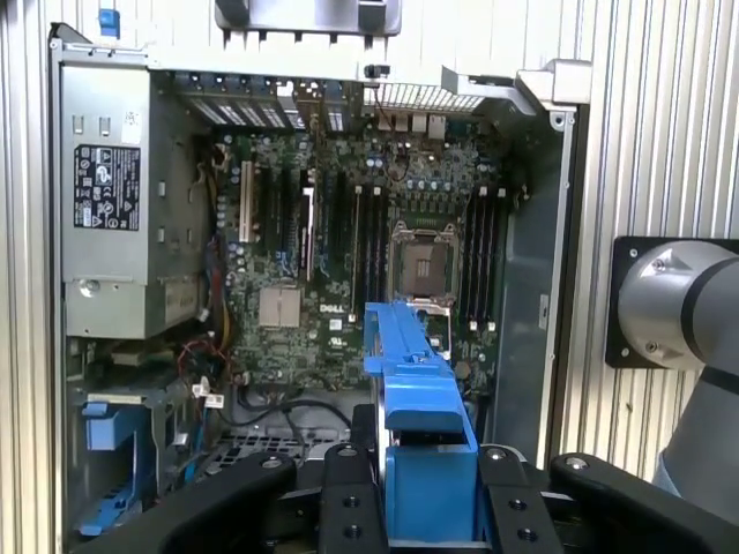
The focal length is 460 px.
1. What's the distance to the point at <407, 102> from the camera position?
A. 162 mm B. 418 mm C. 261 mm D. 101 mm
B
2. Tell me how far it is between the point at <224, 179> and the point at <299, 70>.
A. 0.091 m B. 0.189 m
B
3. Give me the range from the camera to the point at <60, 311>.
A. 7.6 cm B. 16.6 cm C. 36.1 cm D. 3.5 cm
C
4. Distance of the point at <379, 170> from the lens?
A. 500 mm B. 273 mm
A
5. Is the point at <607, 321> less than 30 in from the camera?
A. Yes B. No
A
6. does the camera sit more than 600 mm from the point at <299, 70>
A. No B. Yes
A
